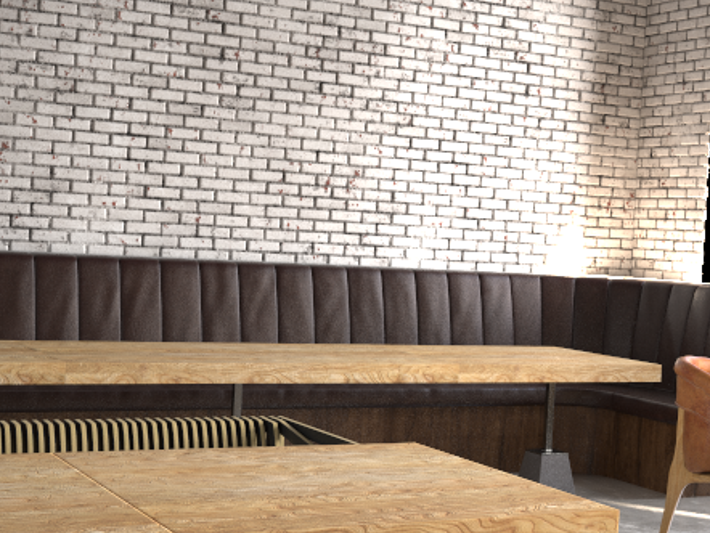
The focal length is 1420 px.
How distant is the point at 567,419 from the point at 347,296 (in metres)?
1.48

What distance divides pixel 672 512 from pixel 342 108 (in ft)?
12.5

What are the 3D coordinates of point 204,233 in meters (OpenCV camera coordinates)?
(-0.86, -0.19, 8.37)

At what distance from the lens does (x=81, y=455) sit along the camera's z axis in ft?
11.7

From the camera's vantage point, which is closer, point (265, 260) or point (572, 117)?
point (265, 260)

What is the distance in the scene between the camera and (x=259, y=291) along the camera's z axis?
800 centimetres

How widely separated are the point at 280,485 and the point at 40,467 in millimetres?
565

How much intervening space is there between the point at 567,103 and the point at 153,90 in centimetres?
278

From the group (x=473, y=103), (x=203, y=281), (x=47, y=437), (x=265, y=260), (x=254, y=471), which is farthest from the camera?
(x=473, y=103)

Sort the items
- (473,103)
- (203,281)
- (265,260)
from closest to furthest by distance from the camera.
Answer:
1. (203,281)
2. (265,260)
3. (473,103)

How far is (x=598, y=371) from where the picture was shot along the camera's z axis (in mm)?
6910

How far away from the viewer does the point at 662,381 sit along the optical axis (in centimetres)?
838

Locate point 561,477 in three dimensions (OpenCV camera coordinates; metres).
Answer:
(1.07, 1.09, 7.29)

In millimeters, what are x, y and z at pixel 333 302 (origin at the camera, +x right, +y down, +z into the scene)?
(-119, 207, 8169)

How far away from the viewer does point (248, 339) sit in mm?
7926

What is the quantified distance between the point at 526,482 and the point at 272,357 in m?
3.17

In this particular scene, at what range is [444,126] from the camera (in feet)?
29.5

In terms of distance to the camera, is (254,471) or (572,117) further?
(572,117)

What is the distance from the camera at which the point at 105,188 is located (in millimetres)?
8115

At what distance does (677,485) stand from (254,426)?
2017mm

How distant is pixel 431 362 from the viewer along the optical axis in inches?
261

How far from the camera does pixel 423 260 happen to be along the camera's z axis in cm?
897

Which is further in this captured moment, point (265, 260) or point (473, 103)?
point (473, 103)
